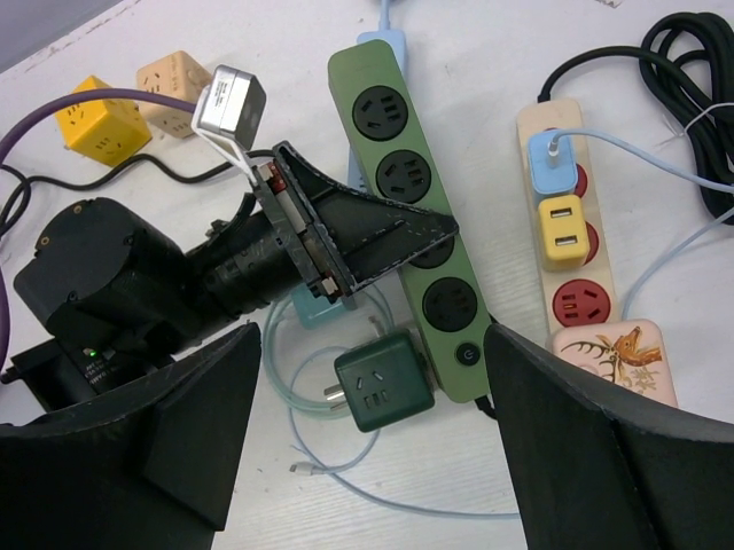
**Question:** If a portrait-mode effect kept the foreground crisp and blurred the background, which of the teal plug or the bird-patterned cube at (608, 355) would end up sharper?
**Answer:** the bird-patterned cube

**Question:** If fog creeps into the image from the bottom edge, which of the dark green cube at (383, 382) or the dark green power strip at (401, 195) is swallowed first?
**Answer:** the dark green cube

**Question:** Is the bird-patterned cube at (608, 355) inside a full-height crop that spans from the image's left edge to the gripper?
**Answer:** no

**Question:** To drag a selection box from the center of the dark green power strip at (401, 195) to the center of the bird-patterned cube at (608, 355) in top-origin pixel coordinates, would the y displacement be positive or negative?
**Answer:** positive

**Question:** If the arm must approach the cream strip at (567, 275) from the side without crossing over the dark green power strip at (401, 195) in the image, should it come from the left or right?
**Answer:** right

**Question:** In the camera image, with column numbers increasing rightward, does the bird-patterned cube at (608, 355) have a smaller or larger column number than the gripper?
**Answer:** larger

